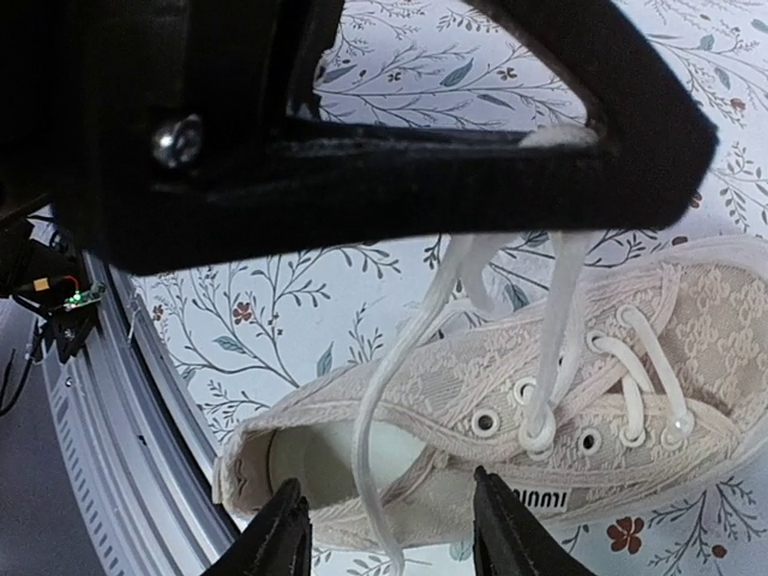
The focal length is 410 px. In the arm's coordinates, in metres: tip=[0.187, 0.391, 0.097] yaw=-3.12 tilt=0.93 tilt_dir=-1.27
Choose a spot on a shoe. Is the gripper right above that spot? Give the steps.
Shoe: pixel (660, 413)
Where the gripper would land: (422, 488)
Error right in the image ≈ 0.077 m
Error up in the image ≈ 0.013 m
Image right, in the arm's axes = (cos(yaw), sin(yaw)) = (cos(-3.12), sin(-3.12)) = (-1.000, -0.022)
Image up, in the arm's axes = (-sin(yaw), cos(yaw)) = (0.022, -1.000)
Move = error right × image right + error up × image up = 0.077 × (-1.000, -0.022) + 0.013 × (0.022, -1.000) = (-0.077, -0.015) m
New position = tip + move = (0.187, 0.391) + (-0.077, -0.015) = (0.110, 0.376) m
Length of the move = √((-0.077)² + (-0.015)²) = 0.078 m
Lined up (within 0.02 m)? 0.078 ≥ 0.02, so no
